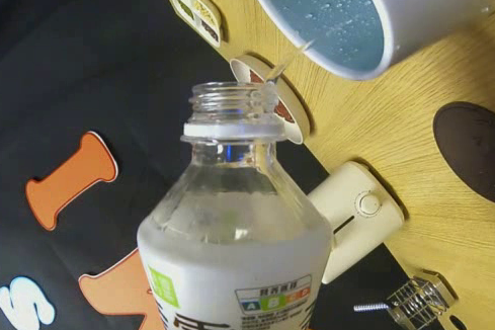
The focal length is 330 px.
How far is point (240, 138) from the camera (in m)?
0.092
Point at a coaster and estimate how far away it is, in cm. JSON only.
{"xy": [484, 153], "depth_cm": 20.0}
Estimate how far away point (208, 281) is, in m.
0.084
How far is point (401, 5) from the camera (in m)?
0.080
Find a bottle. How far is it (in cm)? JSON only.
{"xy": [234, 296], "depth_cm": 8.5}
